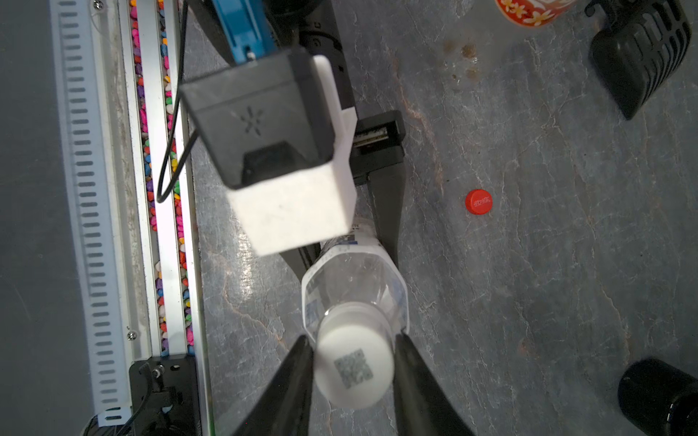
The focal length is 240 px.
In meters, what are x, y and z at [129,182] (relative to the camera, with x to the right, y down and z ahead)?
(-0.255, -0.031, 0.281)

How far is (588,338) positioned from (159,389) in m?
0.552

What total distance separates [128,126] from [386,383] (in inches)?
14.24

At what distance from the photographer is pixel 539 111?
12.15 inches

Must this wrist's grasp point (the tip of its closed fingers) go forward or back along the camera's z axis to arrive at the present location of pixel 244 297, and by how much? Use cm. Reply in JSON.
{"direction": "forward", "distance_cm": 19.9}

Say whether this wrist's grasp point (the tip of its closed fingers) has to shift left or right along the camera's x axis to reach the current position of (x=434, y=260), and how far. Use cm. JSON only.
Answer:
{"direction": "right", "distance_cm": 10.4}

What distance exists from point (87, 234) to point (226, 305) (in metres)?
0.175

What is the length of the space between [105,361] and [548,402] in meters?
0.561

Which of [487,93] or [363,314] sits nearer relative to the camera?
[363,314]

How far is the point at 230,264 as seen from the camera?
292 mm

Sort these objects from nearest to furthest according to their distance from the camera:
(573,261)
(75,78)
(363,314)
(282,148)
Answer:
(282,148) < (363,314) < (75,78) < (573,261)

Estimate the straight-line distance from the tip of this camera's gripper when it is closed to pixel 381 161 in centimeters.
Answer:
8.7

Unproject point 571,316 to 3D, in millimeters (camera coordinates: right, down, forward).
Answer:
(290, 129, 322)

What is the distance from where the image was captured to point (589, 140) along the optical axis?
31.5cm

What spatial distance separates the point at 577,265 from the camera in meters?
0.320

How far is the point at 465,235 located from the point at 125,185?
40.9 centimetres

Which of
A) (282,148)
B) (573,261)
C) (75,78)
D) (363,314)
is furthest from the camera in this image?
(573,261)

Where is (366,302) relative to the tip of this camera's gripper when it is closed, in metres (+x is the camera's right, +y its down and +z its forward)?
(0.006, -0.017, 0.003)

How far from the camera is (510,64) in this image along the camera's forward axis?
0.304m

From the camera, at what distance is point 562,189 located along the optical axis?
31.5 cm

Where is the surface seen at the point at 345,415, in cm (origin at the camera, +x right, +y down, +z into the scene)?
(-0.7, 23.9, 30.8)

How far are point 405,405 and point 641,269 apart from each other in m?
0.447

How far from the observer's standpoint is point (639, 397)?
31.3 cm

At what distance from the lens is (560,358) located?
32.3cm

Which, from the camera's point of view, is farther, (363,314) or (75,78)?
(75,78)

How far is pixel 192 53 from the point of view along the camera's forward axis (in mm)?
280
